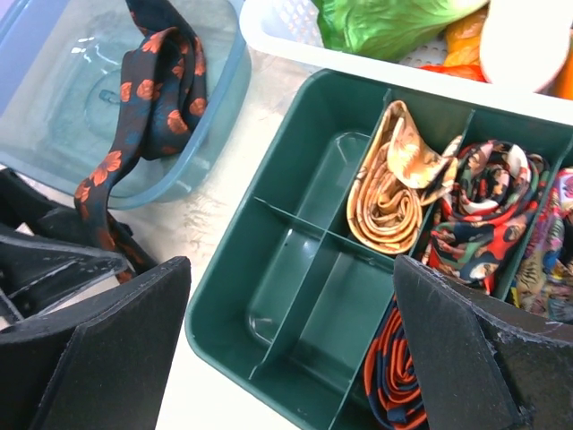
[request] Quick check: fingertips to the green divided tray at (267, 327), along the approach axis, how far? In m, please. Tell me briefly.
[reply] 0.047 metres along the approach axis.
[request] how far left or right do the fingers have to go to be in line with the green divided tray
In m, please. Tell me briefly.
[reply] From here, 0.022 metres to the left.
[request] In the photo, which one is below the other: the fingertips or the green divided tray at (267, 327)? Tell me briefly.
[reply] In the photo, the green divided tray at (267, 327) is below the fingertips.
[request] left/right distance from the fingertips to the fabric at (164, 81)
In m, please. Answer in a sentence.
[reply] I'd say 0.139 metres to the left.
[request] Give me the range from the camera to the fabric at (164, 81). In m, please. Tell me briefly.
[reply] 0.379 metres from the camera.
